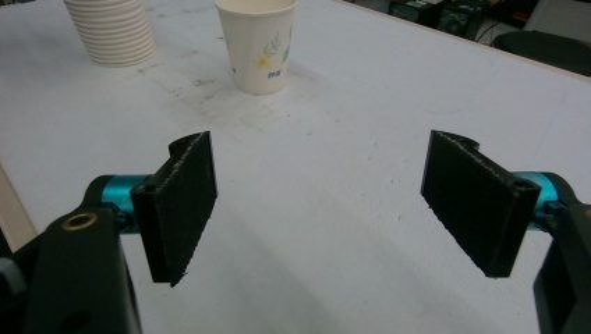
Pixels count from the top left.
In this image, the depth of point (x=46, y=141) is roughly 24.3 centimeters.
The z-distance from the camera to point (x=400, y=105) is 30.0 centimeters.
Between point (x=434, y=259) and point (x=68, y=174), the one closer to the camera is point (x=434, y=259).
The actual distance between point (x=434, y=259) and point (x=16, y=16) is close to 59.3 centimeters.
